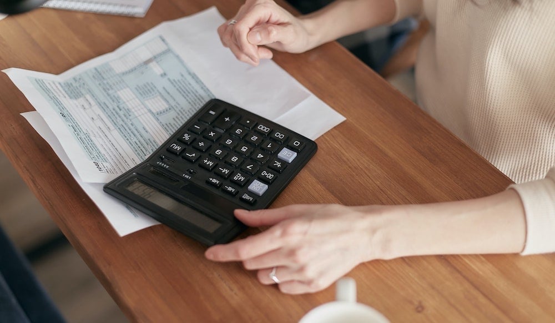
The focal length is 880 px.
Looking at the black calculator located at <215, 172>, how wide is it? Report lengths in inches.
5.5 in
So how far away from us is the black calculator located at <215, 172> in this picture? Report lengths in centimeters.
96.9 cm
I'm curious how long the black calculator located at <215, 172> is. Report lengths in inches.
8.5 in
